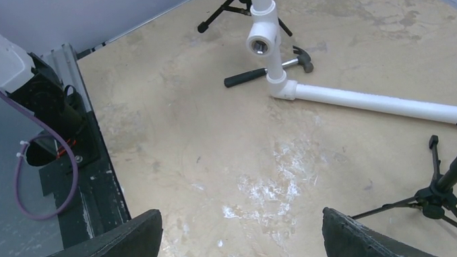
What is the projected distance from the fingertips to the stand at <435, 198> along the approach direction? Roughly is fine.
0.12 m

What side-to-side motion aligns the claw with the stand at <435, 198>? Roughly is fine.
0.22 m right

